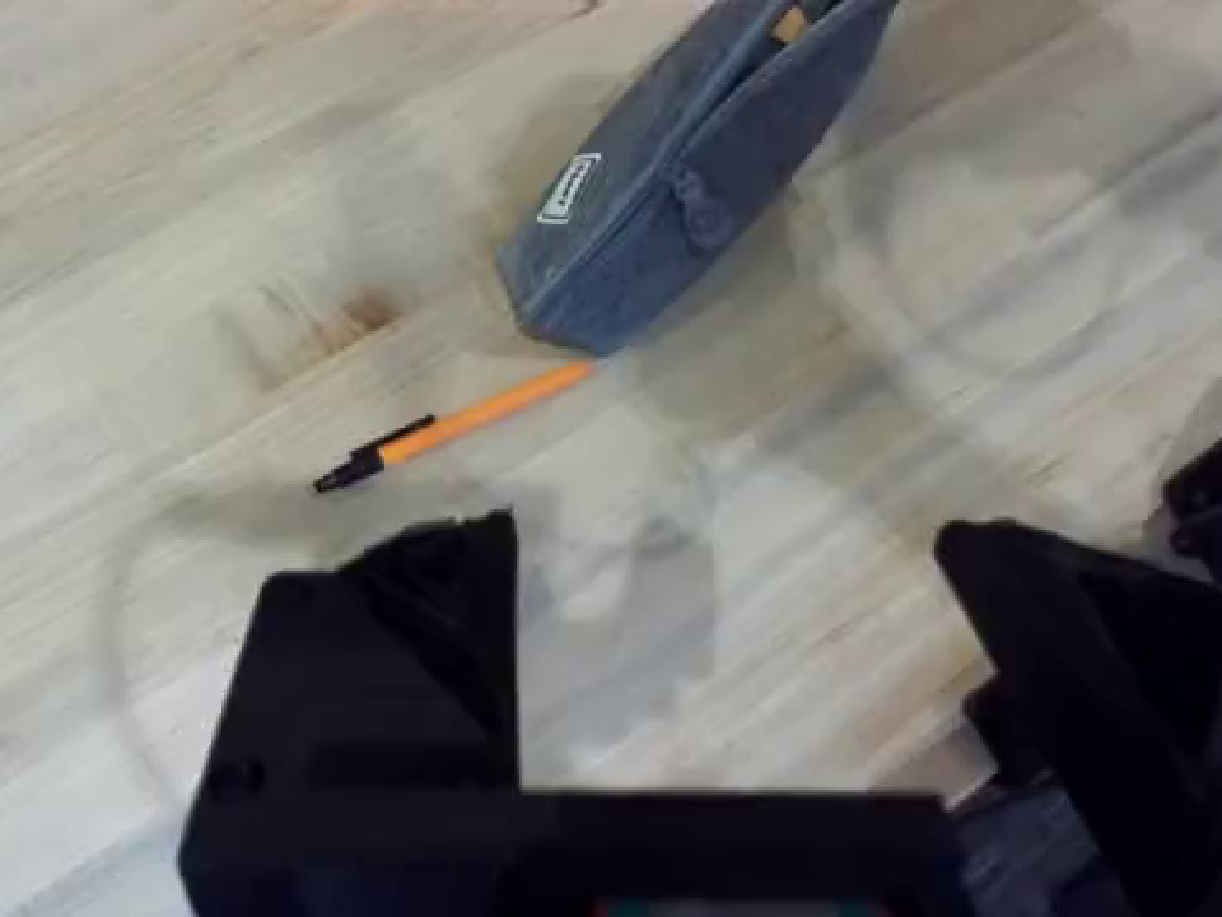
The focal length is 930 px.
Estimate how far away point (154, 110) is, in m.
0.436
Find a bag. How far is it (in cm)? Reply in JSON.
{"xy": [693, 164], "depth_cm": 38.6}
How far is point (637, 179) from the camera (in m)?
0.378
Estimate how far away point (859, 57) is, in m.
0.410
